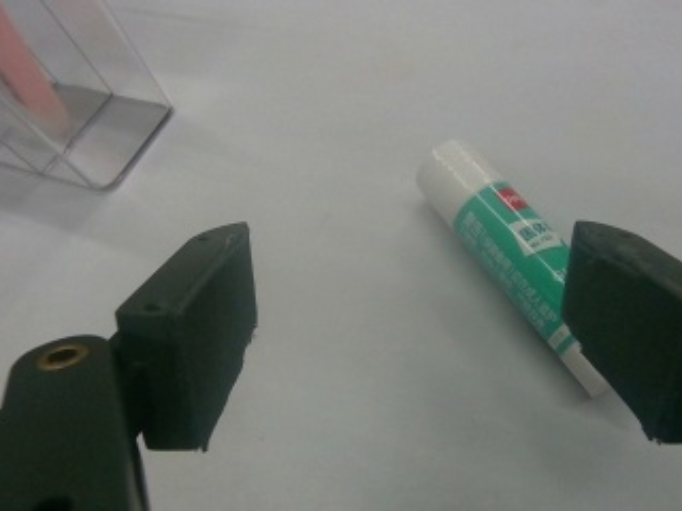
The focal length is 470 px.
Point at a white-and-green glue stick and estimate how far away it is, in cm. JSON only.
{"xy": [518, 250], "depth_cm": 14.5}
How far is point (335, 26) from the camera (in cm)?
25.7
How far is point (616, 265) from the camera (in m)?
0.08
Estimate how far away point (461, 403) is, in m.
0.15
